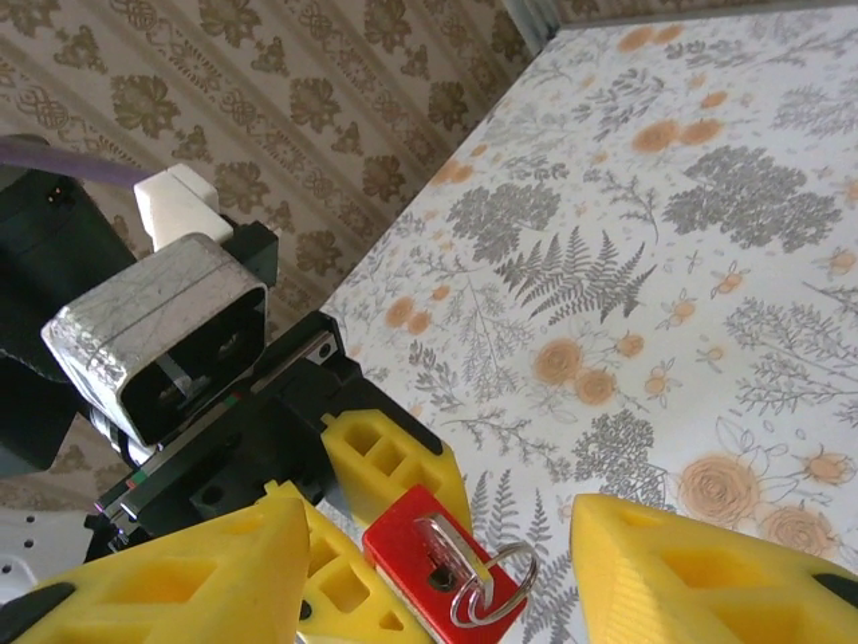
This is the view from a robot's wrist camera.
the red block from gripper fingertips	3.9cm.
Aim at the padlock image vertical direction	Down.
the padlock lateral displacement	0.4cm right.
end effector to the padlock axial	1.5cm.
